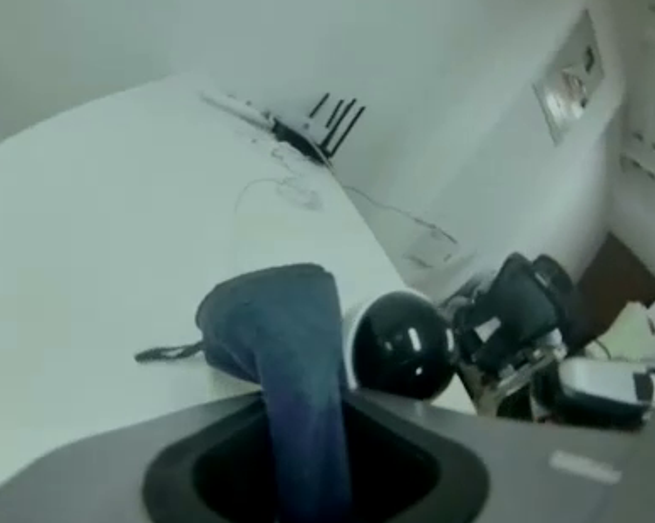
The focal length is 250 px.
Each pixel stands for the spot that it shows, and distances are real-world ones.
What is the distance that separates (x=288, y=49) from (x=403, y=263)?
108.6cm

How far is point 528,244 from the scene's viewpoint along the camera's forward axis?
1.632 m

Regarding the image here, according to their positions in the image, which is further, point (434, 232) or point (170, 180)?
point (434, 232)

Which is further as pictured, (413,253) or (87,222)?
(413,253)

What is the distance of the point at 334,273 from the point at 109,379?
0.270 metres

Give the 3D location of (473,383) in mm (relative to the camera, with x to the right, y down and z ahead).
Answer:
(1088, 887, 1669)

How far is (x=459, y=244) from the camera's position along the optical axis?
1360 mm

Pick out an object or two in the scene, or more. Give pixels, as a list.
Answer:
- cloth (278, 325)

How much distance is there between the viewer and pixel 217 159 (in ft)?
1.242

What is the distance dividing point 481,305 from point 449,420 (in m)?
1.696

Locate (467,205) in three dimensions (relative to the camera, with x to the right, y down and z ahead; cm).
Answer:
(68.6, -27.1, 116.8)

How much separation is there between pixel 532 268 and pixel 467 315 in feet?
1.580

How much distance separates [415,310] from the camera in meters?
0.122

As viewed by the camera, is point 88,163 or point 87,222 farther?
point 88,163

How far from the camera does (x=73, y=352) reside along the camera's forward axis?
0.094m

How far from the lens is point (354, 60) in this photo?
0.792m

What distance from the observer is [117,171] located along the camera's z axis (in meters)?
0.214

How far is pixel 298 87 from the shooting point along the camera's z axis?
2.669ft
